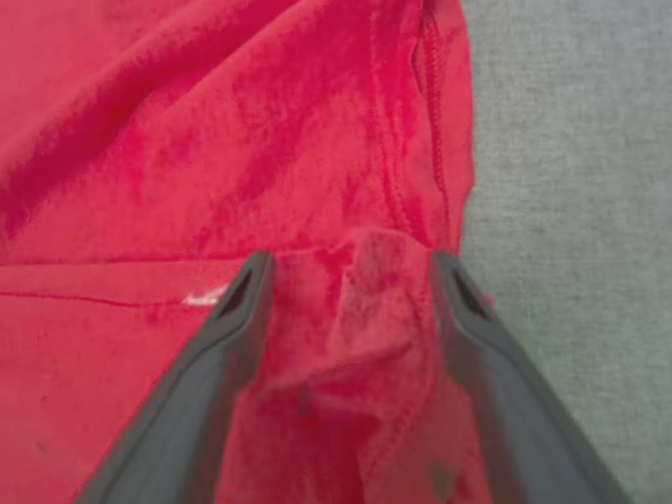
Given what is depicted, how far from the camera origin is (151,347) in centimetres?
11.9

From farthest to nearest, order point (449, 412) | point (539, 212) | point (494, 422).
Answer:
point (539, 212) > point (449, 412) > point (494, 422)

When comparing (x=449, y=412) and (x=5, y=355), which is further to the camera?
(x=5, y=355)

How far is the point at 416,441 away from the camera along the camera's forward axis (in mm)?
104

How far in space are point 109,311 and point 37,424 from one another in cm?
3.7

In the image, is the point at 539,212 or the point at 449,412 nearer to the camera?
the point at 449,412

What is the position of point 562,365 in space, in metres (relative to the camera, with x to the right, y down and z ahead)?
(0.062, 0.031, 0.111)

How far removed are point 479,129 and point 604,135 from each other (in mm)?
39

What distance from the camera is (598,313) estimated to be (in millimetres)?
113

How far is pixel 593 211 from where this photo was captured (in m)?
0.121

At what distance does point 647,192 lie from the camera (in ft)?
0.395

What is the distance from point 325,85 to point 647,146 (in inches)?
4.06

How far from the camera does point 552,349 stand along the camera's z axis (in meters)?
0.113

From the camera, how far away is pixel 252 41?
0.132 meters

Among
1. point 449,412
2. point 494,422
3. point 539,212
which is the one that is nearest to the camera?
point 494,422

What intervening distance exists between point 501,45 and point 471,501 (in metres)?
0.142

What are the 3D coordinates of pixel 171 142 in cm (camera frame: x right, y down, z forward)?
(-5.3, -3.6, 13.4)

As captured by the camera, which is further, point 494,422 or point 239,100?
point 239,100

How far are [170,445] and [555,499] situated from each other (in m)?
0.057

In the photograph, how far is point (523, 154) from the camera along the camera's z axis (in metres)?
0.128

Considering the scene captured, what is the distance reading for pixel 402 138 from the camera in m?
0.128

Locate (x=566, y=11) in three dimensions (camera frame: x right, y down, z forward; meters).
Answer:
(0.082, -0.086, 0.142)

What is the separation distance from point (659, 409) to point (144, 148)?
17.0 centimetres
